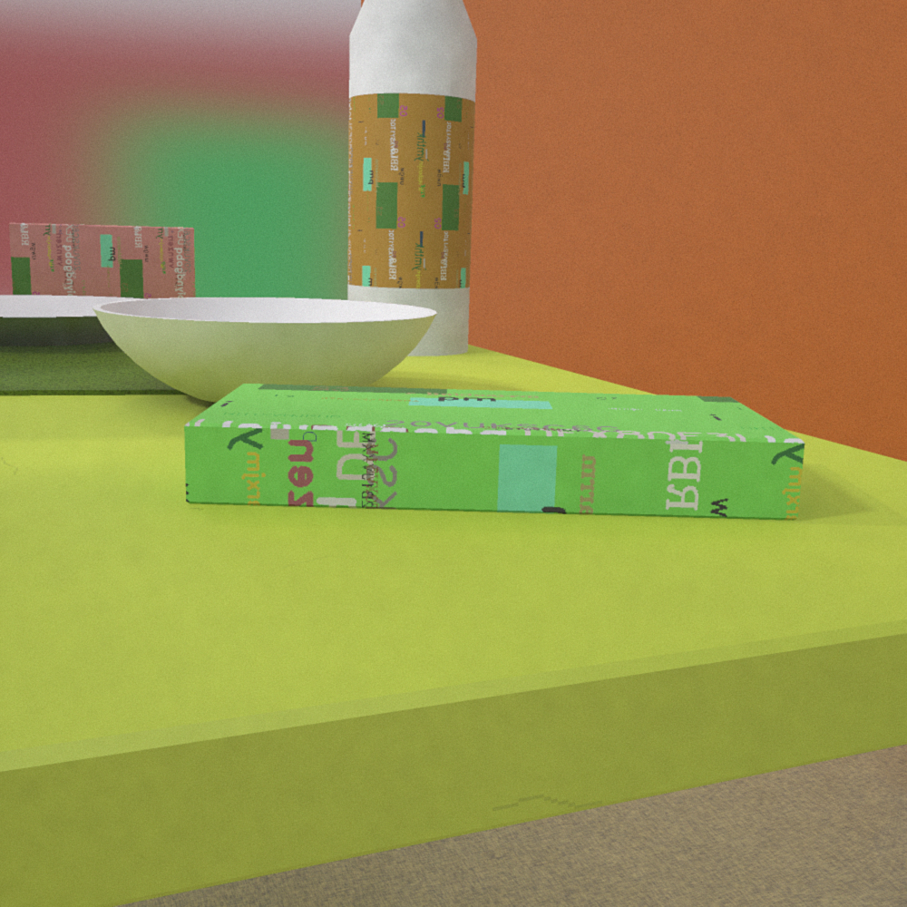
<question>does the surface at (626, 222) exceed 300 cm in distance from the camera</question>
<answer>yes</answer>
<question>Please tell me the depth of the surface at (519, 431) as seen from the camera. In centimetres, please. Use a full sentence.</question>
<answer>The distance from the camera to the surface at (519, 431) comes out to 28.0 cm.</answer>
<question>Of the two, the bowl at (263, 346) and the surface at (210, 706), which is closest to the camera? Use a full sentence.</question>
<answer>Of the bowl at (263, 346) and the surface at (210, 706), the lower depth value goes to the surface at (210, 706).</answer>
<question>How far does the camera sit from the box at (492, 453) (centimetres)? Use a full sentence.</question>
<answer>The range from the camera to the box at (492, 453) is 28.0 cm.</answer>
<question>is the surface at (552, 664) nearer to camera compared to the surface at (334, 324)</question>
<answer>yes</answer>
<question>Please give distance of the box at (492, 453) from the bowl at (263, 346). In centimetres, please. Use a full sentence.</question>
<answer>In the real scene, the box at (492, 453) and the bowl at (263, 346) are separated by 14.3 cm, point to point.</answer>
<question>In this picture, how far from the camera is the surface at (103, 339) (centimetres)? Use a full sentence.</question>
<answer>The camera sees the surface at (103, 339) at a depth of 63.6 cm.</answer>
